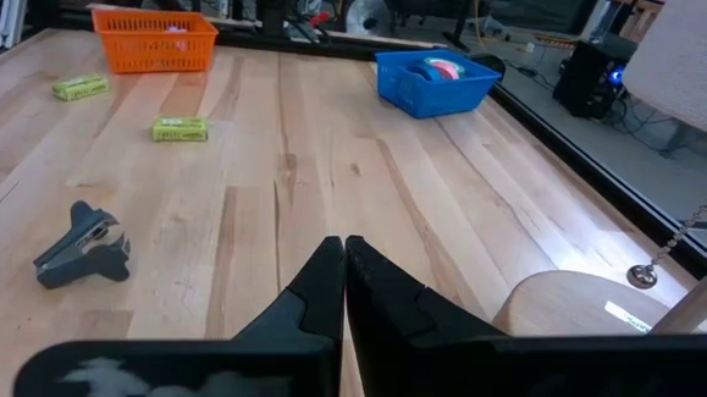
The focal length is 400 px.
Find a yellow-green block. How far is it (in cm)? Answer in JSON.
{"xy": [174, 127], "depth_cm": 40.0}
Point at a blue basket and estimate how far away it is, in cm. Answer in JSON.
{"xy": [429, 99], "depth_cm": 50.9}
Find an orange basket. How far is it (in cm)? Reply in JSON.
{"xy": [147, 48], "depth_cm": 51.4}
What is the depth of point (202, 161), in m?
0.380
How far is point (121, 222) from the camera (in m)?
0.298
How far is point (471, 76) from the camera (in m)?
0.559
